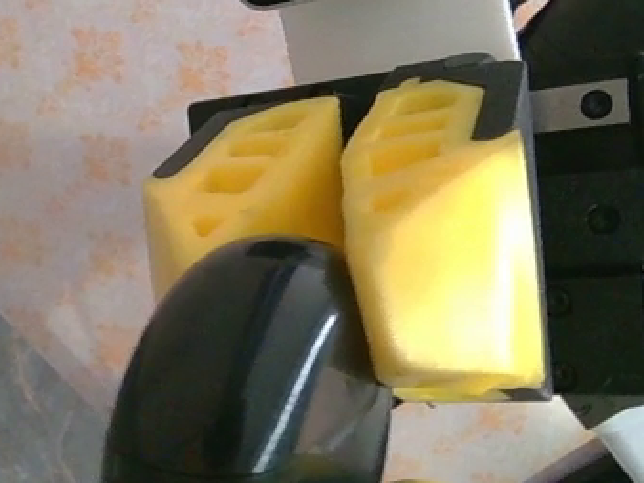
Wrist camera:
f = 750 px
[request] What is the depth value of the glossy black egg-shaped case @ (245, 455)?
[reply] 6.7 centimetres
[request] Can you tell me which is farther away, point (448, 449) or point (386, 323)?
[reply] Point (448, 449)
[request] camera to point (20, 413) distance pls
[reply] 60.8 centimetres
